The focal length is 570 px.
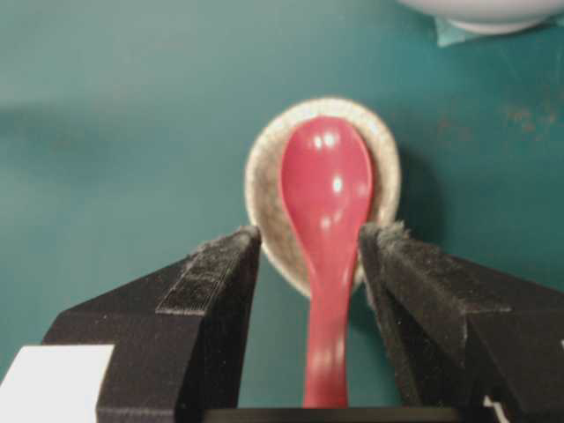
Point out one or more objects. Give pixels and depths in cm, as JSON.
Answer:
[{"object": "spoon", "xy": [325, 229], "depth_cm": 22.7}]

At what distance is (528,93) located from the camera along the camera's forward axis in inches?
10.05

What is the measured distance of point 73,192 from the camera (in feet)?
0.981

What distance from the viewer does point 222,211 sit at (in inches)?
10.57

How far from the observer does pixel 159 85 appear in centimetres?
32.0

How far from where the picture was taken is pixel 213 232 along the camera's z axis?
10.40 inches

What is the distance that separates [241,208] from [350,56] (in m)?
0.099

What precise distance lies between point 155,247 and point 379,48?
15.0 centimetres

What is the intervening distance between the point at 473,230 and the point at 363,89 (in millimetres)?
92

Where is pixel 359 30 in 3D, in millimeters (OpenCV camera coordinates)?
(42, -100, 300)

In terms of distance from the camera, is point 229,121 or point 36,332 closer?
point 36,332

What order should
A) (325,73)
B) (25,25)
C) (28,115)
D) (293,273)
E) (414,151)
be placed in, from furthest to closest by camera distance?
(25,25) → (28,115) → (325,73) → (414,151) → (293,273)

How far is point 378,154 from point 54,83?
21.6 centimetres

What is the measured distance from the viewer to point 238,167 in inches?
10.96

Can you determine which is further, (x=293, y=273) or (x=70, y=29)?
(x=70, y=29)

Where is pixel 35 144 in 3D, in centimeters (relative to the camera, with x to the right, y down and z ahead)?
(-13.7, -4.2, 32.3)

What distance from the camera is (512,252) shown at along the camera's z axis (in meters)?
0.223

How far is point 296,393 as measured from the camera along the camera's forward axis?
0.218 metres
